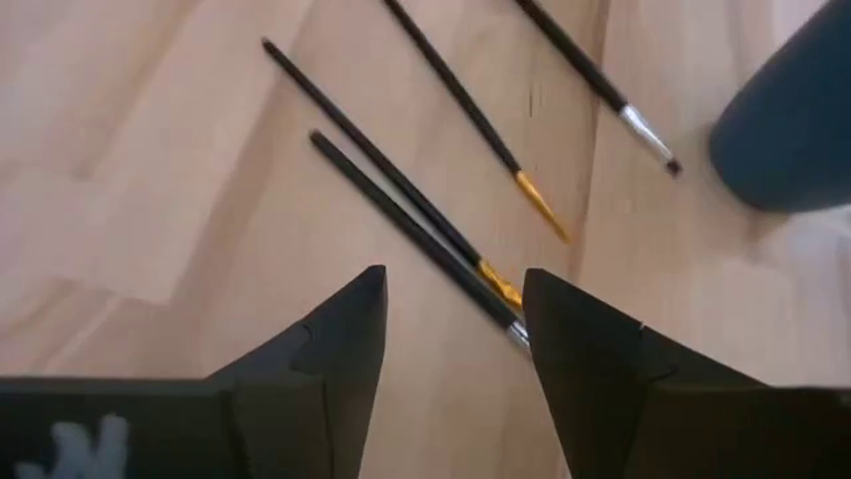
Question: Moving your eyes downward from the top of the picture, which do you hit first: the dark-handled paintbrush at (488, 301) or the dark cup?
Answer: The dark cup.

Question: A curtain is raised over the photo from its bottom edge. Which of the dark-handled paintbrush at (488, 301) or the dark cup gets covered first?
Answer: The dark-handled paintbrush.

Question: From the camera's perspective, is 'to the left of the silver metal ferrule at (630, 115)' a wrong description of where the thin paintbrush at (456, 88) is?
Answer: No.

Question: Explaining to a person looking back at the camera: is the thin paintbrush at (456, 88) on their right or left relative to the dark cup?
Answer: Right.

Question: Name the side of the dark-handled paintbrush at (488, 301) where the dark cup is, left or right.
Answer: Right.

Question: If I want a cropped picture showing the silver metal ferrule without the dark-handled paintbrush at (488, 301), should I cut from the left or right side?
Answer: Left.

